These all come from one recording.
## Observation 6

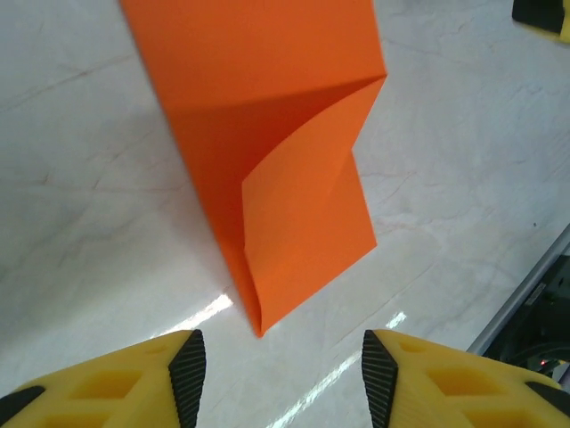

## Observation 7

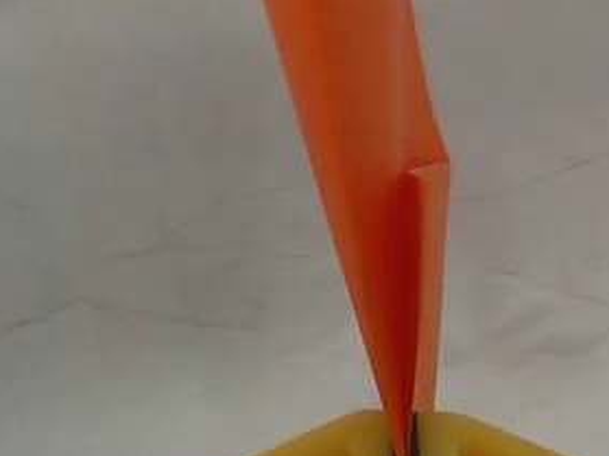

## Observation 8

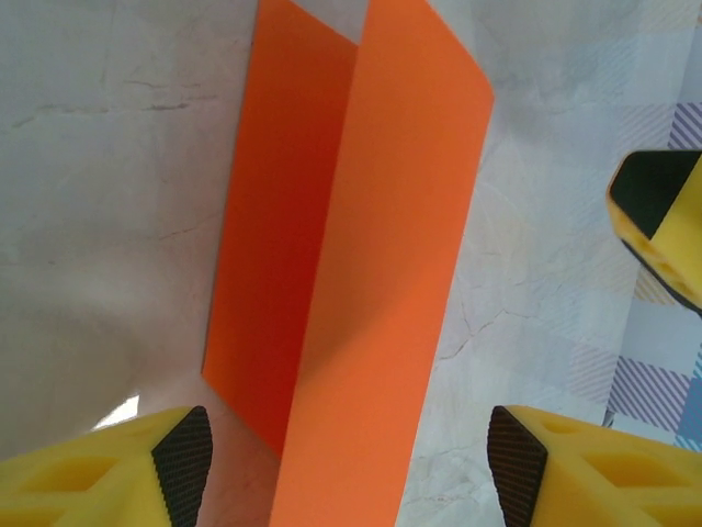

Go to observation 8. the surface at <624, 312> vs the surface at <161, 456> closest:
The surface at <161, 456>
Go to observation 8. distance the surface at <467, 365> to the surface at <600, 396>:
0.41 m
